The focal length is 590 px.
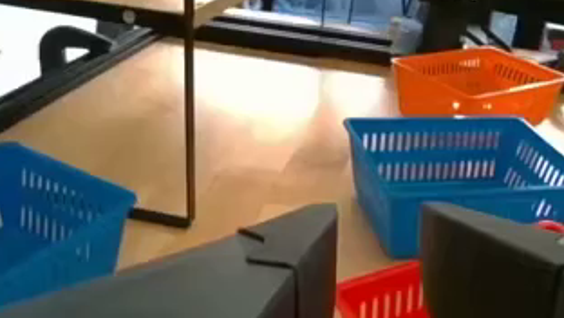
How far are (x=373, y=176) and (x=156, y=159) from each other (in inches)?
7.59

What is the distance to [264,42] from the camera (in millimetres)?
784

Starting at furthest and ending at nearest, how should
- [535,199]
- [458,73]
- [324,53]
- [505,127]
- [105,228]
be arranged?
[324,53] → [458,73] → [505,127] → [535,199] → [105,228]

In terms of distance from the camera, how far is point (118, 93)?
0.611 meters

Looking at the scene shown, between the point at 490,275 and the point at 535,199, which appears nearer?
the point at 490,275

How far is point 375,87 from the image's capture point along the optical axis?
2.229 ft

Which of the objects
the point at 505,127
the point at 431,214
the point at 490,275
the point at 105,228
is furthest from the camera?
the point at 505,127

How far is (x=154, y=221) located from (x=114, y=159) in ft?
0.312

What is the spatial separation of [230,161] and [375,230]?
0.147 m

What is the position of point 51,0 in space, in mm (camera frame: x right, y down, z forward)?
(-137, -95, 355)

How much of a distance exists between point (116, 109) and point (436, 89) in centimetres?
31.0

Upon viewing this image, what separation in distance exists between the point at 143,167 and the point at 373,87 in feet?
1.015

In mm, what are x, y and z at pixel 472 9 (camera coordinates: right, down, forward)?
(233, -182, 692)

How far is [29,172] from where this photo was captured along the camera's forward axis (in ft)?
1.232

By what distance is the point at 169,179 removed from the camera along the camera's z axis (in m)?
0.464

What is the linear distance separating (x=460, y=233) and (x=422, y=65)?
57.2 cm

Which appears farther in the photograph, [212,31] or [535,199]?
[212,31]

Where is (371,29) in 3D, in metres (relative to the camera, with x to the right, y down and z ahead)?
(0.130, -0.187, 0.830)

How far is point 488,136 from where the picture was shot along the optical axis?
1.556 ft

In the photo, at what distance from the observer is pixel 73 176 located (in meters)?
0.357

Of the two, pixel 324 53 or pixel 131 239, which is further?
pixel 324 53

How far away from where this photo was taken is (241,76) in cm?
68.3

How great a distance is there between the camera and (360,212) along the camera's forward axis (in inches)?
17.33
